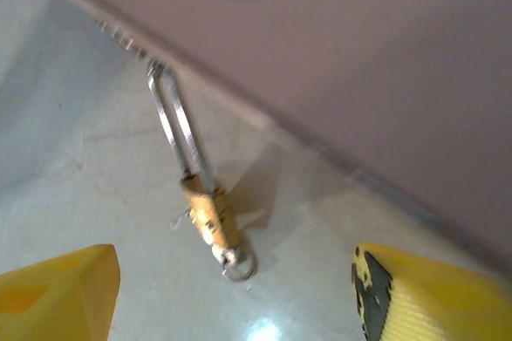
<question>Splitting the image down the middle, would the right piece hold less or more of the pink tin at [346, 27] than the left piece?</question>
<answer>More</answer>
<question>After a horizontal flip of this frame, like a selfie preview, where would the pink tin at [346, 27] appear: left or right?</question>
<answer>Left</answer>
